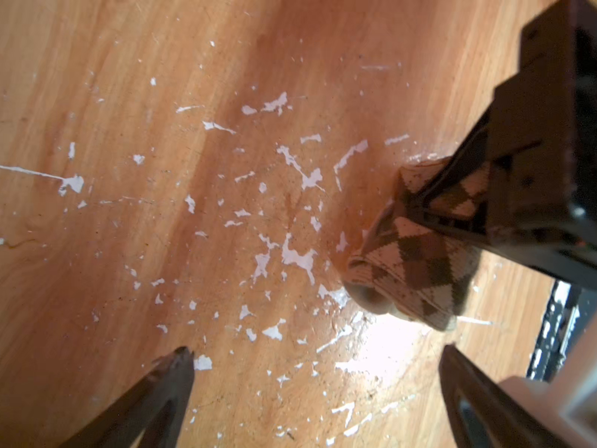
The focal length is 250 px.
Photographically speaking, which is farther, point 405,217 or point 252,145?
point 252,145

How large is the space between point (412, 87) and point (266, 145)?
0.113 meters

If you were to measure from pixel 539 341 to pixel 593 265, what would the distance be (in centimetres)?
15.7

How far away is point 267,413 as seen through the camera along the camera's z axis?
179mm

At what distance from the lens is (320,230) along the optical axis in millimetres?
176

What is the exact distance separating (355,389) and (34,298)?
222 mm

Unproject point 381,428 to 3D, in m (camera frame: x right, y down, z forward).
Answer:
(0.059, 0.135, 0.179)

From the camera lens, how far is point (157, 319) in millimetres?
178

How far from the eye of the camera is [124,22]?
17.4 cm

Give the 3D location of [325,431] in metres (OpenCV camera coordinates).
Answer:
(0.020, 0.135, 0.179)

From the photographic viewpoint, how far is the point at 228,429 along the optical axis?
17.9 centimetres

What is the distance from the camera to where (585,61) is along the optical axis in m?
0.062

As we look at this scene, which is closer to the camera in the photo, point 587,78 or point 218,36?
point 587,78

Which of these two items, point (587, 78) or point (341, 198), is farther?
point (341, 198)

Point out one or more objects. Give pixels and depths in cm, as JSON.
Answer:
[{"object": "table", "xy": [66, 233], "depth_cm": 17.6}]

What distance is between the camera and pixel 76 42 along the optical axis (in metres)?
0.174

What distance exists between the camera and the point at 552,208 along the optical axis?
56 millimetres

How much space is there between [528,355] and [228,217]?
0.239 metres
